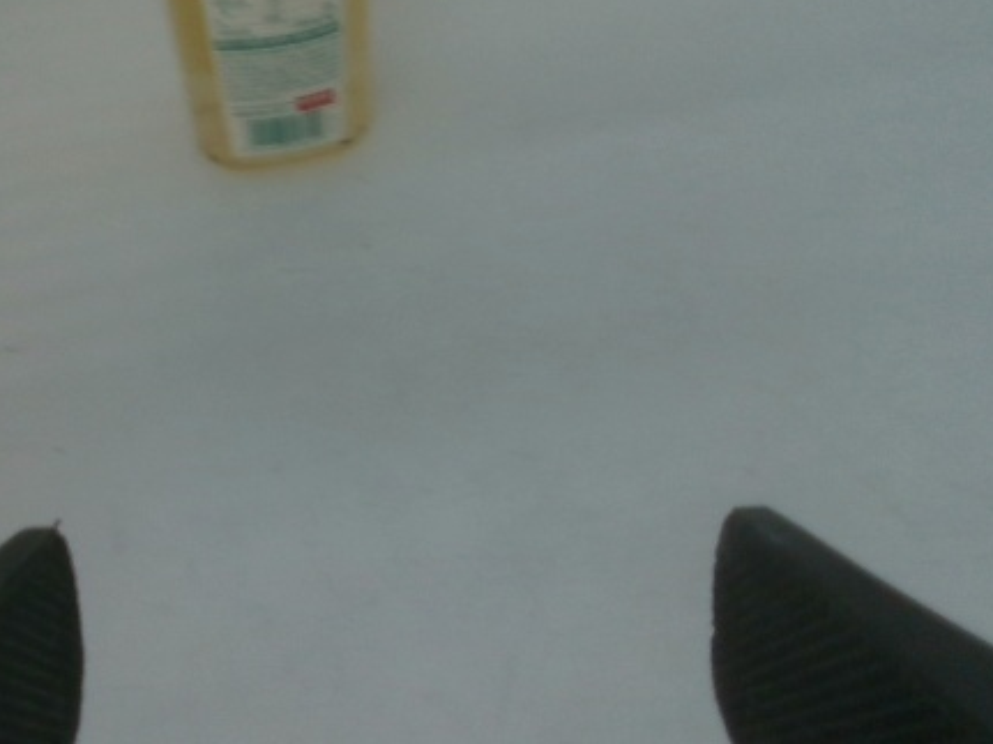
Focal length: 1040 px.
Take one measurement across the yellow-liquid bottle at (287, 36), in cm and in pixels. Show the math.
Real size ≈ 5.5 cm
Endpoints: (177, 41), (366, 34)
Size in the image = √((366 − 177)² + (41 − 34)²) = 189 px
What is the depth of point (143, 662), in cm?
25.7
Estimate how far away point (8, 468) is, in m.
0.289
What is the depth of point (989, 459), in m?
0.282
